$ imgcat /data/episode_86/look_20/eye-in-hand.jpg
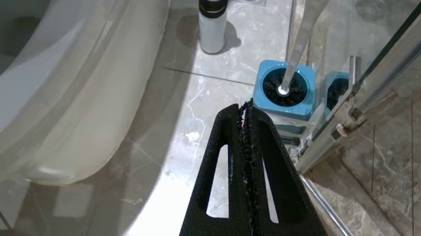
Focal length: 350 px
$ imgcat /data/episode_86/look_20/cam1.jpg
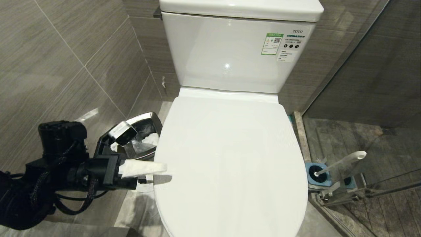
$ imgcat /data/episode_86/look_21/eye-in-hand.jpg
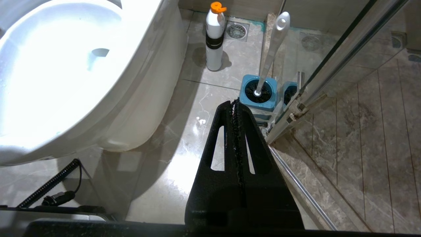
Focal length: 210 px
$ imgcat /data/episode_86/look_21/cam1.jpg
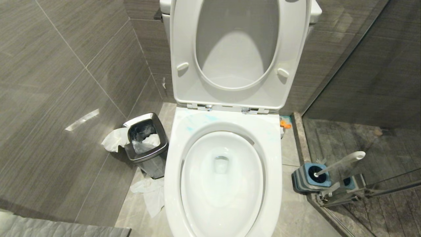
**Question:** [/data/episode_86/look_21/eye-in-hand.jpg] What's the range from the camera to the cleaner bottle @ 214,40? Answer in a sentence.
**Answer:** In camera coordinates, the cleaner bottle @ 214,40 has a depth of 66.5 centimetres.

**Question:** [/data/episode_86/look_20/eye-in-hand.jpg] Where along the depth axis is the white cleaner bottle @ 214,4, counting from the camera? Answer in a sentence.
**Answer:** Measured from the camera, the white cleaner bottle @ 214,4 is 67.7 centimetres away.

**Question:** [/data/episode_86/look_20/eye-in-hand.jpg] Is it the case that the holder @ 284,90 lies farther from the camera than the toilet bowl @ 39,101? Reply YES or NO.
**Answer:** YES

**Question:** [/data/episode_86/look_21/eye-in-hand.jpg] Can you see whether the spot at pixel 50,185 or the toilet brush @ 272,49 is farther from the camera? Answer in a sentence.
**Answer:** Given the spot at pixel 50,185 and the toilet brush @ 272,49, the farther one from the lens is the spot at pixel 50,185.

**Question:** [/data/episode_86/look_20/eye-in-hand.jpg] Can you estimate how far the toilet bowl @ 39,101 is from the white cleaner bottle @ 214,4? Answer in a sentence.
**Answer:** In the real scene, the white cleaner bottle @ 214,4 and the toilet bowl @ 39,101 are separated by 42.4 centimetres, point to point.

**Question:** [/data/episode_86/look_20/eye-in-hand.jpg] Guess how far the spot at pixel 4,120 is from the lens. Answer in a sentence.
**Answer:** The photo places the spot at pixel 4,120 at a depth of 32.0 centimetres.

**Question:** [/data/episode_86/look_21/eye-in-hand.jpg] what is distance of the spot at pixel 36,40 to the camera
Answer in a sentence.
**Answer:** The z-distance from the camera to the spot at pixel 36,40 is 48.8 centimetres.

